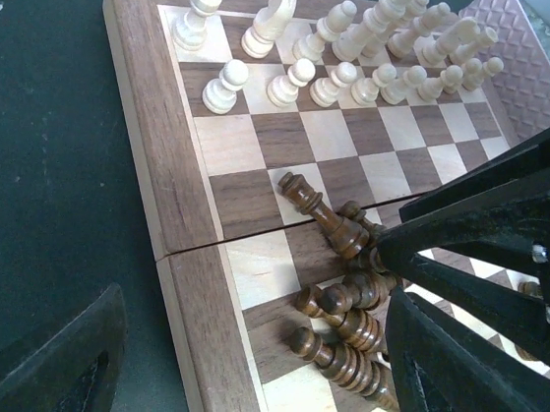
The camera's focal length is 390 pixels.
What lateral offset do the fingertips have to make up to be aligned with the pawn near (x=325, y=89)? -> right 35 mm
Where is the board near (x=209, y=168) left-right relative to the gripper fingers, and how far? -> left 22 mm
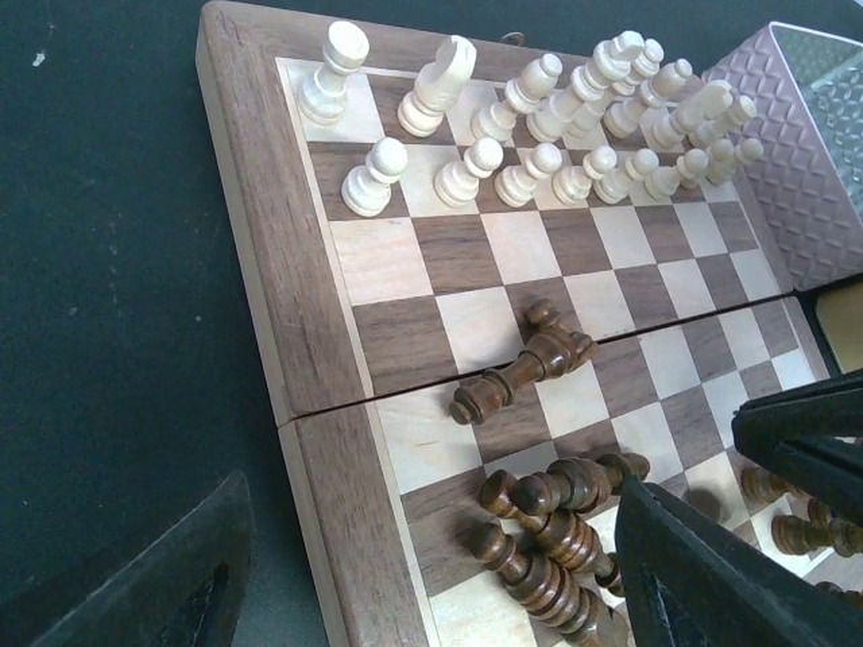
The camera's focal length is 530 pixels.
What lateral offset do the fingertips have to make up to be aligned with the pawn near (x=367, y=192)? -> left 23 mm
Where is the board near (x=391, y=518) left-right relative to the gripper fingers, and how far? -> left 13 mm
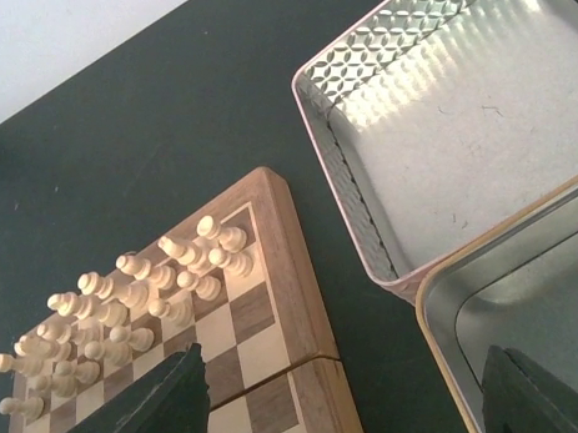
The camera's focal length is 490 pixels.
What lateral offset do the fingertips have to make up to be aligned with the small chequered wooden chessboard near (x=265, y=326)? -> left 44 mm
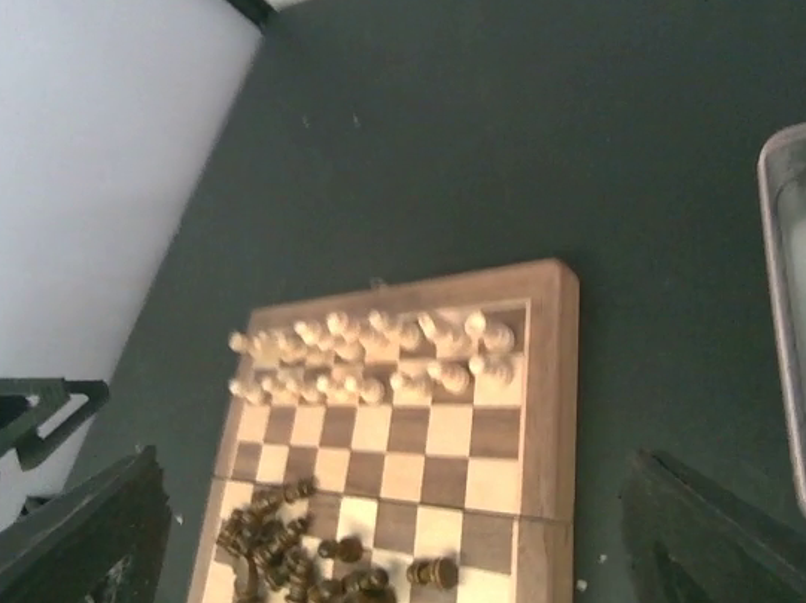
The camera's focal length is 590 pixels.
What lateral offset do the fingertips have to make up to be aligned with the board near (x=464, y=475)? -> right 43 mm
